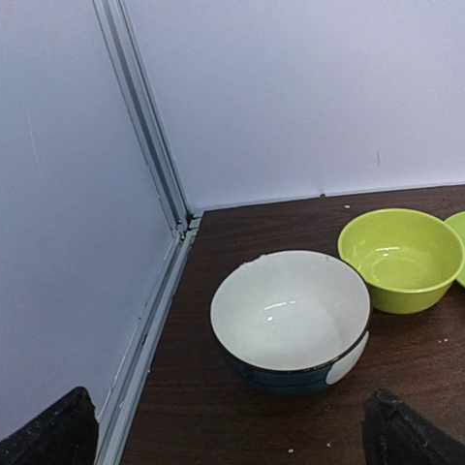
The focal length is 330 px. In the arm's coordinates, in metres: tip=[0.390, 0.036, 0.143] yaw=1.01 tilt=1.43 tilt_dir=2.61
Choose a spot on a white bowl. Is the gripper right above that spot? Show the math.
White bowl: at (292, 310)
Going straight down, the gripper lands: below the picture
Gap right in the picture ≈ 0.029 m
Gap up in the picture ≈ 0.135 m
Picture right, in the arm's axes = (cos(yaw), sin(yaw)) = (cos(1.01), sin(1.01)) = (0.532, 0.847)
Picture up, in the arm's axes = (-sin(yaw), cos(yaw)) = (-0.847, 0.532)
Move = gap right · picture right + gap up · picture up = 0.029 · (0.532, 0.847) + 0.135 · (-0.847, 0.532) = (-0.099, 0.096) m
Target = tip + move = (0.390, 0.036) + (-0.099, 0.096) = (0.291, 0.132) m
Distance to move = √((-0.099)² + 0.096²) = 0.138 m
Lined up (within 0.02 m)? 0.138 ≥ 0.02, so no
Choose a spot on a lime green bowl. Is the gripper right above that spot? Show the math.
Lime green bowl: at (406, 252)
Going straight down, the gripper lands: below the picture
Gap right in the picture ≈ 0.155 m
Gap up in the picture ≈ 0.189 m
Picture right, in the arm's axes = (cos(yaw), sin(yaw)) = (cos(1.01), sin(1.01)) = (0.532, 0.847)
Picture up, in the arm's axes = (-sin(yaw), cos(yaw)) = (-0.847, 0.532)
Move = gap right · picture right + gap up · picture up = 0.155 · (0.532, 0.847) + 0.189 · (-0.847, 0.532) = (-0.078, 0.232) m
Target = tip + move = (0.390, 0.036) + (-0.078, 0.232) = (0.312, 0.268) m
Distance to move = √((-0.078)² + 0.232²) = 0.245 m
Lined up (within 0.02 m)? 0.245 ≥ 0.02, so no
